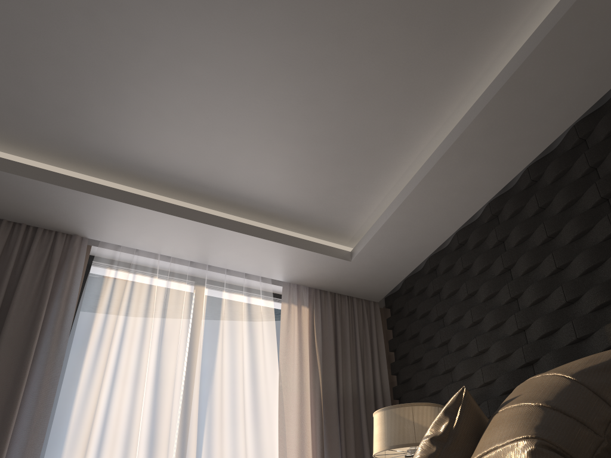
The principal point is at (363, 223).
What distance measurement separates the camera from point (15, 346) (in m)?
3.05

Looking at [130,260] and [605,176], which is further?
[130,260]

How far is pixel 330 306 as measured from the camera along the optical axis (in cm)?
447

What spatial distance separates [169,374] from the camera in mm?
3469

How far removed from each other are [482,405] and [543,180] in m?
1.42

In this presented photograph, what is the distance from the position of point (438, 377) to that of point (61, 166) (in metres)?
2.84

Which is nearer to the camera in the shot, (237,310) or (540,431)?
(540,431)

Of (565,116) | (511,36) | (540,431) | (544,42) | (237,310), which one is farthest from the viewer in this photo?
(237,310)

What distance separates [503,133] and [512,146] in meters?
0.14

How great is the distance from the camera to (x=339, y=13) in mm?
2451

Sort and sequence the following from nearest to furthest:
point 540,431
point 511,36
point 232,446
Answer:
point 540,431, point 511,36, point 232,446

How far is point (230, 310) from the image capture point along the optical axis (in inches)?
158

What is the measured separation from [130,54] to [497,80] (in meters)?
1.84

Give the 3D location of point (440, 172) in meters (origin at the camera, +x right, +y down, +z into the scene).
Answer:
(0.47, -0.31, 3.23)

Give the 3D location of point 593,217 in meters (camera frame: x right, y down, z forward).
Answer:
(1.19, -0.03, 2.70)

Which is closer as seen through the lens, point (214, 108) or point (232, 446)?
point (214, 108)

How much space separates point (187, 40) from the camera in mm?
2527

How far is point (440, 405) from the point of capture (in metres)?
2.96

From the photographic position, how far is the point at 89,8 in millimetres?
2352

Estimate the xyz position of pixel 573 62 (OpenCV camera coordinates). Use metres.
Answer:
(1.02, -0.78, 2.55)

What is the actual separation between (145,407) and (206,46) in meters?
2.31

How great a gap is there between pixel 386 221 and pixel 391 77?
3.77 feet

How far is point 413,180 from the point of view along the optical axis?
338 cm
